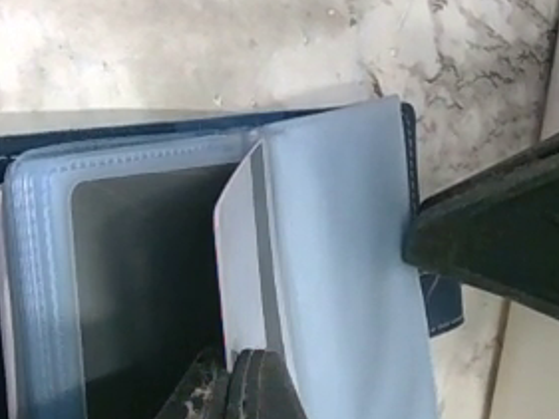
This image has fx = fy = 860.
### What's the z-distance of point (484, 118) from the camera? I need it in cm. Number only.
28.5

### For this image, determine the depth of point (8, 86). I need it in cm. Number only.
13.7

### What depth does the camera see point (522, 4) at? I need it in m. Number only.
0.305

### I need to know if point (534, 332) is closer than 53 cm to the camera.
yes

